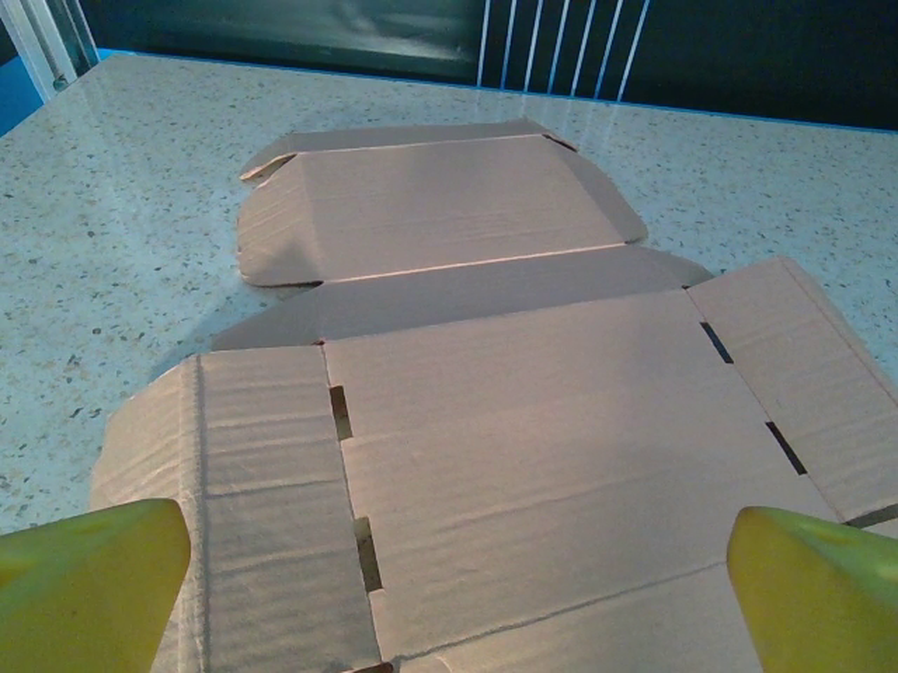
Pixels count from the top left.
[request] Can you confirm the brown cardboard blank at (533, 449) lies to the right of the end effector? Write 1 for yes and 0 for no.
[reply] 1
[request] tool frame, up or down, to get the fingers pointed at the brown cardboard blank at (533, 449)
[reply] down
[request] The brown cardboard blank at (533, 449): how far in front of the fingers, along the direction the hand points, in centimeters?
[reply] 7.1
